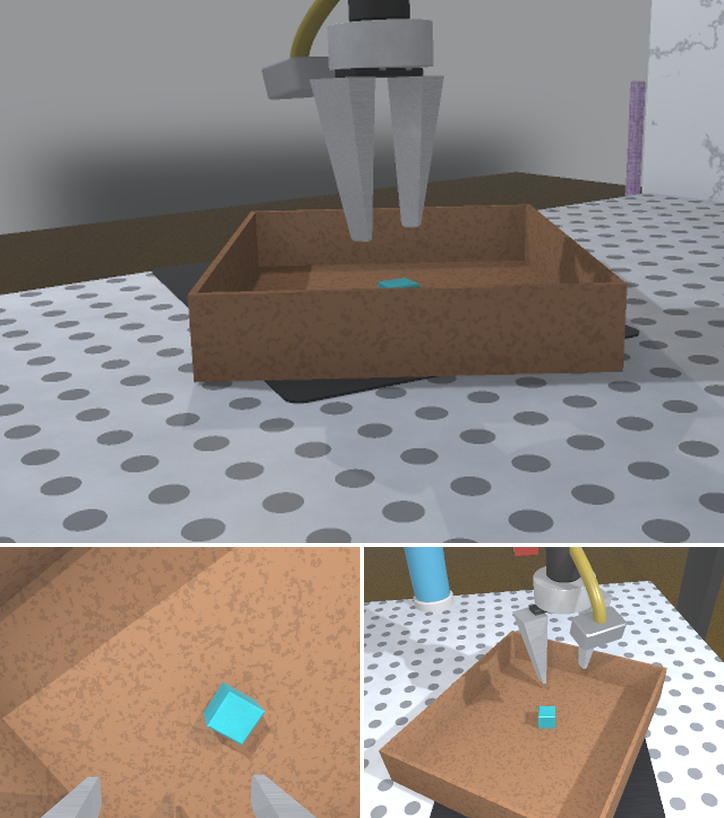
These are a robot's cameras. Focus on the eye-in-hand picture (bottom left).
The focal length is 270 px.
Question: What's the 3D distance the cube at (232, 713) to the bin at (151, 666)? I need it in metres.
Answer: Around 0.057m

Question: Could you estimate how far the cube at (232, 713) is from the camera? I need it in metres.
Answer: Around 0.150m

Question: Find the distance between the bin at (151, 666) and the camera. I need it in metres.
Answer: Around 0.167m

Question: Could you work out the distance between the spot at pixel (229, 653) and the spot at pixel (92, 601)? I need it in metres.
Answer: Around 0.088m

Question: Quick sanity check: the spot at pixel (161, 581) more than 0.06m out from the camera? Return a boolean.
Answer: True

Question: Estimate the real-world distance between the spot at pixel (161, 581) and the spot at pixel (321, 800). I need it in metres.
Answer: Around 0.185m

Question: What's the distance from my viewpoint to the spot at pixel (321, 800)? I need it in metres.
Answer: Around 0.192m

